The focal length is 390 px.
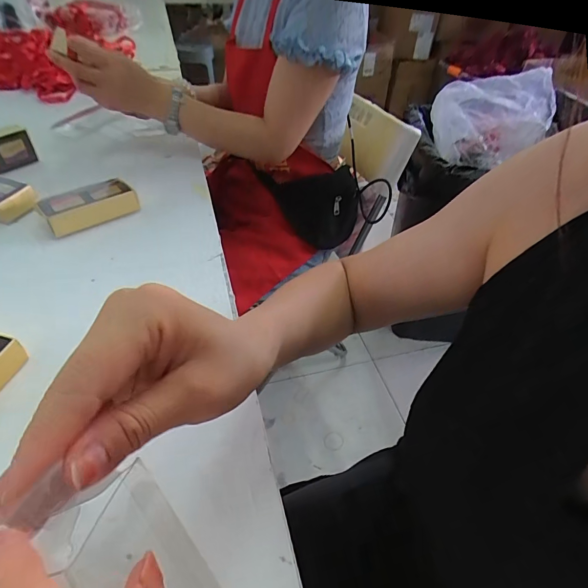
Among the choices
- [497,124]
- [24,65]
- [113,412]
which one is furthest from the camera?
[497,124]

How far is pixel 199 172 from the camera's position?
65.2 centimetres

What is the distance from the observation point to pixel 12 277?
1.478ft

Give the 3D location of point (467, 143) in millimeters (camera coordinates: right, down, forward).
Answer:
(463, -402, 1035)

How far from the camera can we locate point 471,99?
101.8 cm

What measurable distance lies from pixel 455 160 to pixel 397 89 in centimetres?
174.5

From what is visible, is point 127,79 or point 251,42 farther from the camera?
point 251,42

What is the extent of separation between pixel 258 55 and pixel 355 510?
0.722m

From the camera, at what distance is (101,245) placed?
496 millimetres

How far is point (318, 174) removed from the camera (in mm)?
819

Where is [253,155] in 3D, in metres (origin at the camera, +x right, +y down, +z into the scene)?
(-0.071, -0.245, 0.685)

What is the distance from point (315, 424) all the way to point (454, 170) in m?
0.732

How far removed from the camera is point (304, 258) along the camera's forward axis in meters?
0.842

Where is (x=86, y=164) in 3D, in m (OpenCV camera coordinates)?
(-0.358, -0.223, 0.667)

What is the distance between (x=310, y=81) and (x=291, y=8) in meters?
0.109

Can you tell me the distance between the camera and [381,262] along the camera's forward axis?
0.335 m

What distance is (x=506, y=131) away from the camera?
1044mm

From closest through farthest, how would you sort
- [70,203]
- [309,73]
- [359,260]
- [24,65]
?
[359,260] < [70,203] < [309,73] < [24,65]

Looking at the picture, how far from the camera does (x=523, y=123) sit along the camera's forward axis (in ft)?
3.384

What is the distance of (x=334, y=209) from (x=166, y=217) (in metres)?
0.368

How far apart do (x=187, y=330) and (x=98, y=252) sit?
389mm

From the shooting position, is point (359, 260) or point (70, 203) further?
point (70, 203)

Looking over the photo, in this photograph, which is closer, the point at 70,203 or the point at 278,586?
the point at 278,586
